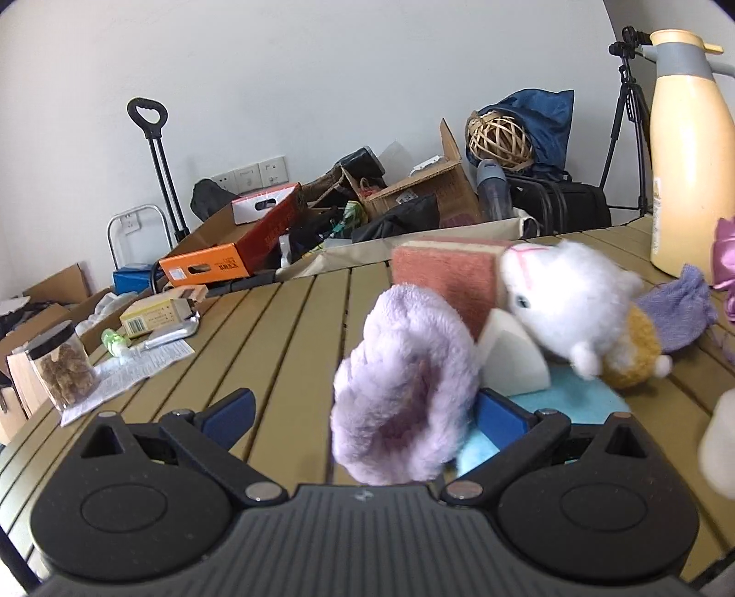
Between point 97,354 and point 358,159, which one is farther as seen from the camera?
point 358,159

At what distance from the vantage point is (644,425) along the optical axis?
0.148 metres

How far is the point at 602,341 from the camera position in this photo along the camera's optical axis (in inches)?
4.65

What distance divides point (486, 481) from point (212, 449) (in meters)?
0.064

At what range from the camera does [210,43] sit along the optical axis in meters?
0.821

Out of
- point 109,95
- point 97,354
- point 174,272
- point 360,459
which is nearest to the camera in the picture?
point 360,459

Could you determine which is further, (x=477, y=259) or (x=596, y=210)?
(x=596, y=210)

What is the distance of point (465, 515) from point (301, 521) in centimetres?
2.9

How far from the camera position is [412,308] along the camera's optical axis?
13.4 cm

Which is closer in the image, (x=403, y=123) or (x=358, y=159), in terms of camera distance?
(x=358, y=159)

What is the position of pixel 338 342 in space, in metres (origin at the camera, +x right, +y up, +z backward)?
(-0.027, -0.035, -0.337)

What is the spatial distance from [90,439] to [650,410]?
0.273 m

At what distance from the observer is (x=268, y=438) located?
0.224 meters

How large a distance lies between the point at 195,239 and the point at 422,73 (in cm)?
84.4

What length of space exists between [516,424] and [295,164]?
107.6 cm

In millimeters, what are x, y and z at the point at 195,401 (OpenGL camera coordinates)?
(-159, -88, -284)

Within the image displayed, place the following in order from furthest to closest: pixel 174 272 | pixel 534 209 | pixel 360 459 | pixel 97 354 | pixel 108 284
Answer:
pixel 108 284
pixel 174 272
pixel 534 209
pixel 97 354
pixel 360 459

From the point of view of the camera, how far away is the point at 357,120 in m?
0.965

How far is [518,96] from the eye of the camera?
32.19 inches

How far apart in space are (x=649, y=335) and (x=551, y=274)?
10.0 cm

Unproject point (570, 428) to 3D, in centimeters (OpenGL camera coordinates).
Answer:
(6.0, -3.6, -8.4)

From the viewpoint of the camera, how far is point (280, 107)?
940mm

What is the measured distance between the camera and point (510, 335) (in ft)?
0.461
